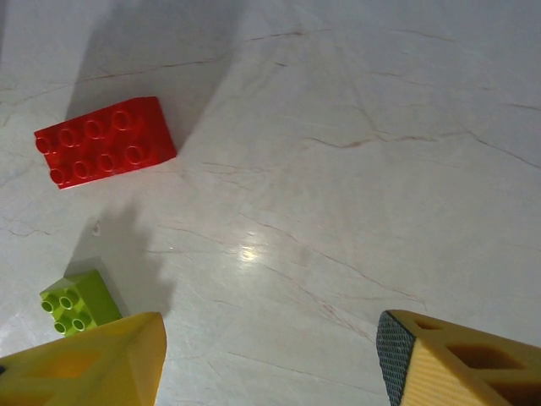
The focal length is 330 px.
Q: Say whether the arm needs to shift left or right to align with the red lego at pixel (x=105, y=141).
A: left
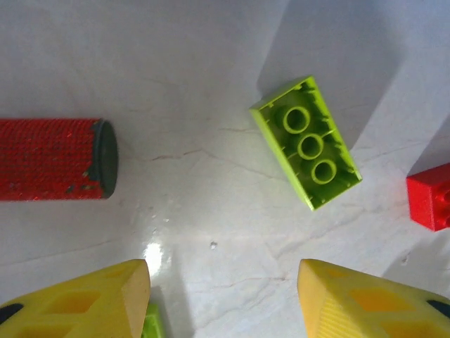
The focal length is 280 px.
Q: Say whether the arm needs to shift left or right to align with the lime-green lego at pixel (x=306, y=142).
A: right
